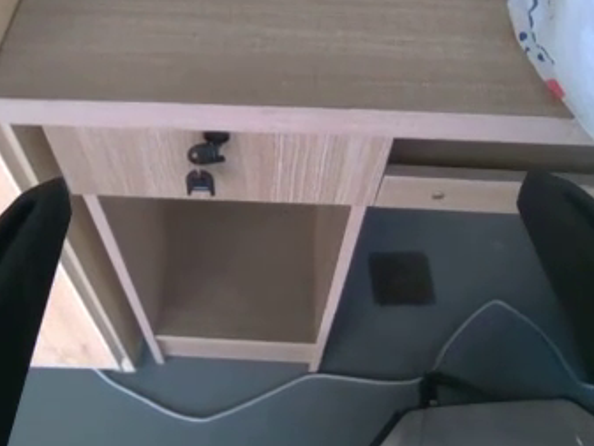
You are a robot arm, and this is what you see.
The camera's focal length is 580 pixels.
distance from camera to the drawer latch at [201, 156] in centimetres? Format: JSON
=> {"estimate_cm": 44.2}
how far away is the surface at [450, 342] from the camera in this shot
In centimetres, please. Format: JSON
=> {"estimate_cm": 104.5}
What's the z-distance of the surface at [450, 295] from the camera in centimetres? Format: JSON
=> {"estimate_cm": 109.8}
